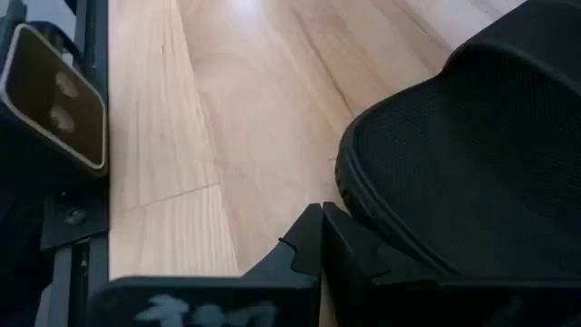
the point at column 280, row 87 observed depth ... 15 centimeters
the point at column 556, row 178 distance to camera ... 10 centimeters
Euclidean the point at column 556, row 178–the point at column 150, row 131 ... 16 centimeters
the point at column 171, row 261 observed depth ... 11 centimeters
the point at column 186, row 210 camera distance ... 12 centimeters
